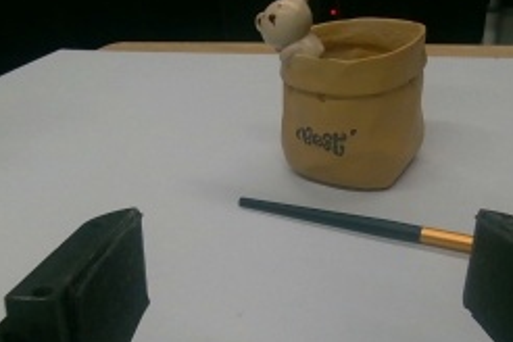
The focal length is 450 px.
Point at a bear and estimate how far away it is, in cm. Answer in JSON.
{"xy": [286, 21], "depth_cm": 22.6}
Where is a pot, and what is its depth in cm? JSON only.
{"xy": [353, 101], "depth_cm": 22.6}
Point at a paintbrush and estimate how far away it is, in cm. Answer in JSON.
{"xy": [336, 220], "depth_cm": 23.6}
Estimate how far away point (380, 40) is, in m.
0.26
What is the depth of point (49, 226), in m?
0.29
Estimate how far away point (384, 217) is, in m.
0.23
